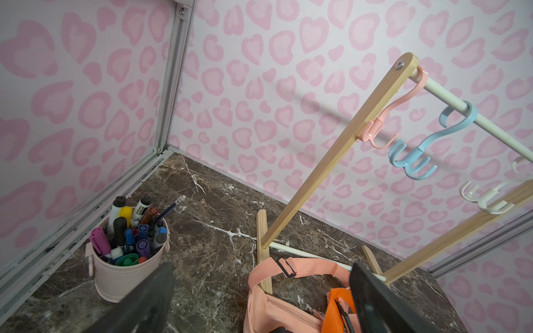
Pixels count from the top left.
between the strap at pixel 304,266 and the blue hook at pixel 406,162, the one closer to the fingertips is the blue hook.
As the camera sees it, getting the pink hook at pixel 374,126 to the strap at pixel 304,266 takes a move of 66 mm to the left, 302 mm down and 191 mm forward.
